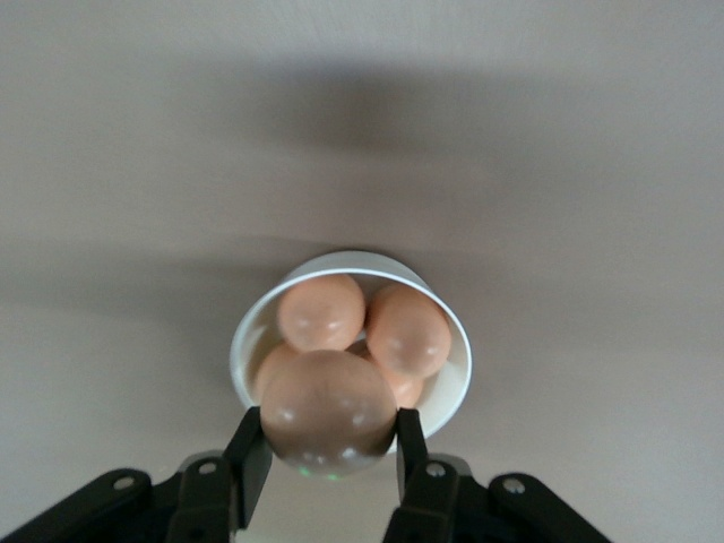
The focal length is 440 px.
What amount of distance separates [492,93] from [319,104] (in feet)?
0.265

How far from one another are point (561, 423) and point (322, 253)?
0.204m

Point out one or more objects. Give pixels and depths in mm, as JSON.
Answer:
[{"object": "egg", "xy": [328, 411], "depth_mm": 134}]

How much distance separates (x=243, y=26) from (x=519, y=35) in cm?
12.1

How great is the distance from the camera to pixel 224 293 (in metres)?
0.251

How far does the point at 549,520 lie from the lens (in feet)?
0.312

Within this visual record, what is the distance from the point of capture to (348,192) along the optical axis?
22.3 cm

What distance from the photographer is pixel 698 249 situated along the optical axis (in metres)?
0.239

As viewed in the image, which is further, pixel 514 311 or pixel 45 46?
pixel 514 311

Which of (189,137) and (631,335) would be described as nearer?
(189,137)

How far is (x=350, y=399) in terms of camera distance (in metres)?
0.137

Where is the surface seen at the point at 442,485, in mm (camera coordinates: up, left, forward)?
(-53, -20, 109)

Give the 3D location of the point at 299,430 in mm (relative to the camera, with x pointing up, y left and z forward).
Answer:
(-48, 20, 134)

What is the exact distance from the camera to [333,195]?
0.224 m

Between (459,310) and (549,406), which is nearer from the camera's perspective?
(459,310)

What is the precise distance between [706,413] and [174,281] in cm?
35.5

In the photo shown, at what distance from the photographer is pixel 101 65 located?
196 mm

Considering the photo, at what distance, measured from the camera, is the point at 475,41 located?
0.193 metres
